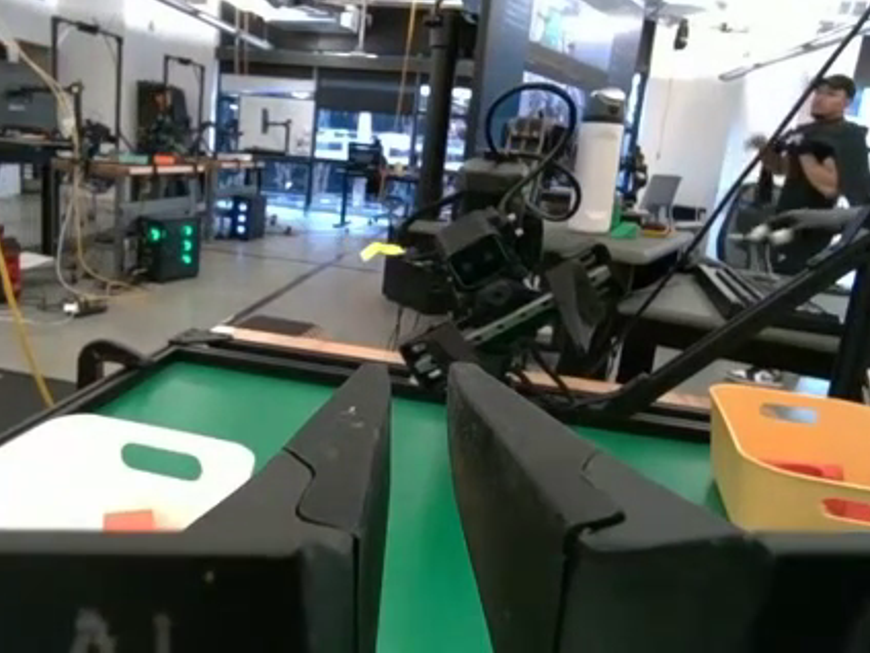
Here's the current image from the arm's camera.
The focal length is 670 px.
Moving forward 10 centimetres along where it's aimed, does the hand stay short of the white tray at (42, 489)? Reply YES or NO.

YES

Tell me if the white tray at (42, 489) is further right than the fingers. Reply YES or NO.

NO

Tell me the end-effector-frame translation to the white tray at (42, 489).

left 20.0 centimetres / down 19.5 centimetres / forward 23.8 centimetres

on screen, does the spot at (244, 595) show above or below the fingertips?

below

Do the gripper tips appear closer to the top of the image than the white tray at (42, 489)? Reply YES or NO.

YES

